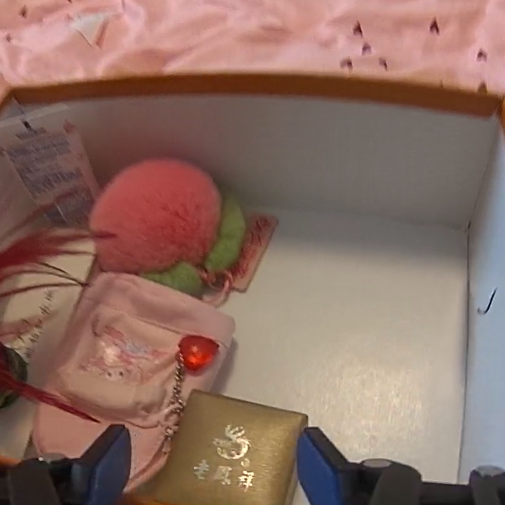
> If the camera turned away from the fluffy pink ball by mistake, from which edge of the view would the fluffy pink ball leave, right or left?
left
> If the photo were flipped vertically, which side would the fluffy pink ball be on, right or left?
left
